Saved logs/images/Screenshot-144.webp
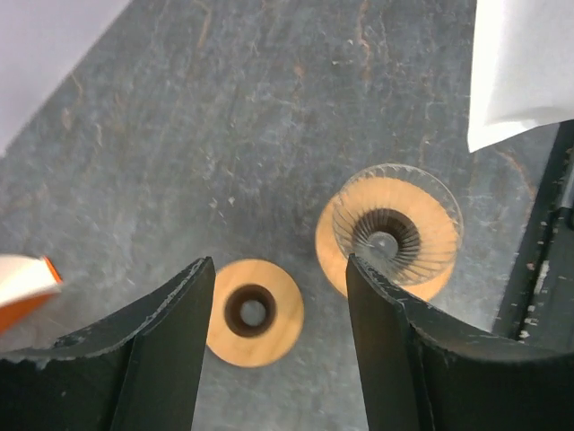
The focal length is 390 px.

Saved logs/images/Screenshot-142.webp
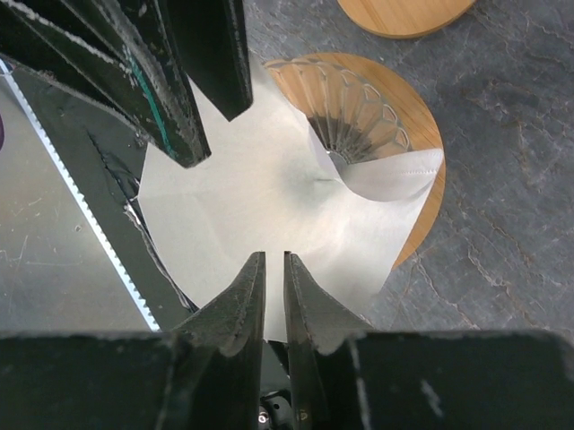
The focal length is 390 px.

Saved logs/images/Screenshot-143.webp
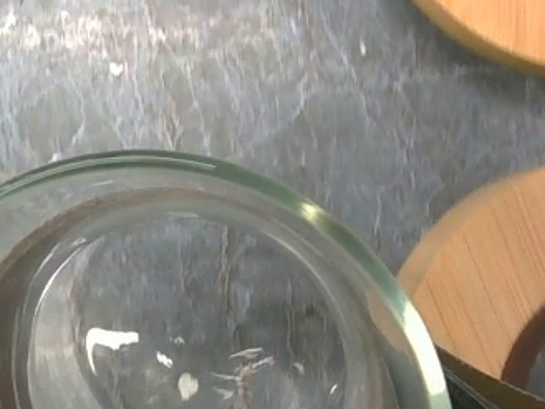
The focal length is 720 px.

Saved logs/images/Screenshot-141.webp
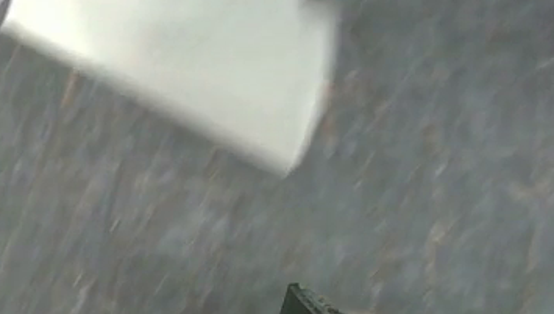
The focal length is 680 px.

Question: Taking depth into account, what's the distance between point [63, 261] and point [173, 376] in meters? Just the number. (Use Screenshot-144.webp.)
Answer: 0.488

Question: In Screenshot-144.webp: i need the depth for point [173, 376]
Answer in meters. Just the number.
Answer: 0.094

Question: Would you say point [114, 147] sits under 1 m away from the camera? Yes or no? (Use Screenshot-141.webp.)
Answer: yes

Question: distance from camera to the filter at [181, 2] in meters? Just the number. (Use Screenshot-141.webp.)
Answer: 0.215

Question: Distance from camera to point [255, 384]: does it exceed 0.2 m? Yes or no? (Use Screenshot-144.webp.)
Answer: yes

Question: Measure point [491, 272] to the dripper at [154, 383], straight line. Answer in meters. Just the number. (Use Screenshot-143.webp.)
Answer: 0.101

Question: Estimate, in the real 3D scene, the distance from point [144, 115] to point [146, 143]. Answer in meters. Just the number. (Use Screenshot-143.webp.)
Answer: 0.009

